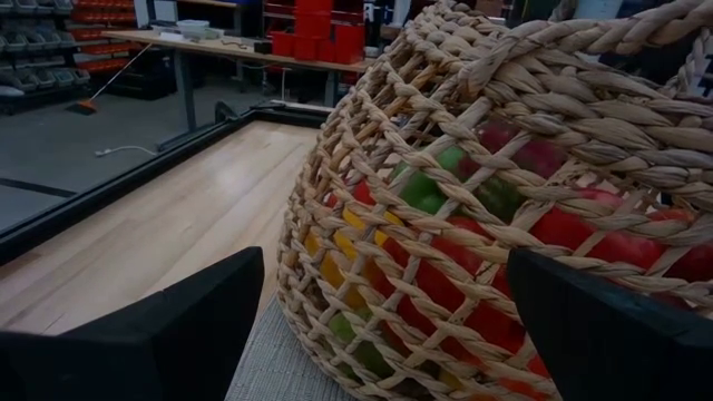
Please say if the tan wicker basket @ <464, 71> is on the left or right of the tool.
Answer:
Right
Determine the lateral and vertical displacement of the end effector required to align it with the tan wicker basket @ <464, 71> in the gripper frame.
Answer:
Right: 1.1 inches, then up: 2.2 inches
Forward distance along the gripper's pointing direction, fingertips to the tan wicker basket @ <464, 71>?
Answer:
1.9 inches
